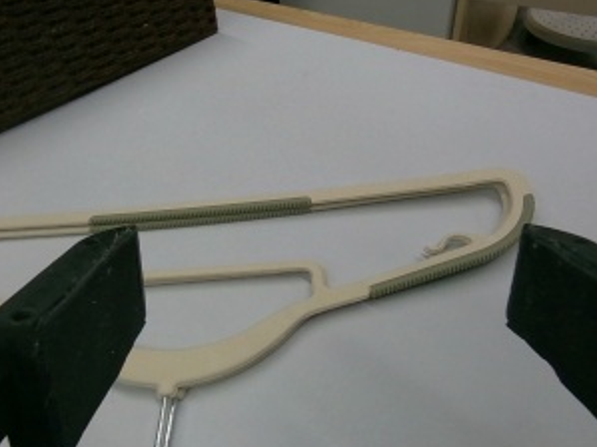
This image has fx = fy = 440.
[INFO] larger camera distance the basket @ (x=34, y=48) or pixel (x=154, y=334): the basket @ (x=34, y=48)
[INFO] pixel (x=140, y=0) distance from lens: 43.2 centimetres
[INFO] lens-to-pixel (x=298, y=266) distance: 24.7 centimetres
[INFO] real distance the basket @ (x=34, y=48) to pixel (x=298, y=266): 32.3 centimetres
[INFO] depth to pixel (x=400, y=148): 32.6 centimetres
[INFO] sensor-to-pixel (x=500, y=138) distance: 32.5 centimetres
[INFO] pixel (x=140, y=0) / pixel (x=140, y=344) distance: 36.6 centimetres
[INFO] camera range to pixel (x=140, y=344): 22.1 centimetres
